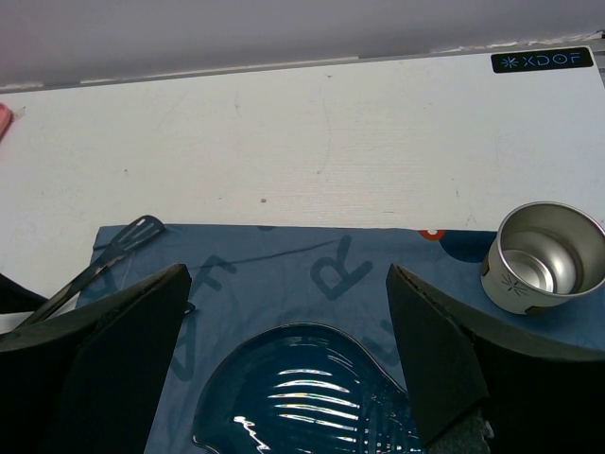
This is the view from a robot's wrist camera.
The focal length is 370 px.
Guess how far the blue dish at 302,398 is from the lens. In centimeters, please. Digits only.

31.7

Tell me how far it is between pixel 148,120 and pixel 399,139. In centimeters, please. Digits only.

35.6

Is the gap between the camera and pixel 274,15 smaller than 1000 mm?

Yep.

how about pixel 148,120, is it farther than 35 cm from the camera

Yep.

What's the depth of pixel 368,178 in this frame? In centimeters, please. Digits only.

42.7

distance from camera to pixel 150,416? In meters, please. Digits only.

0.112

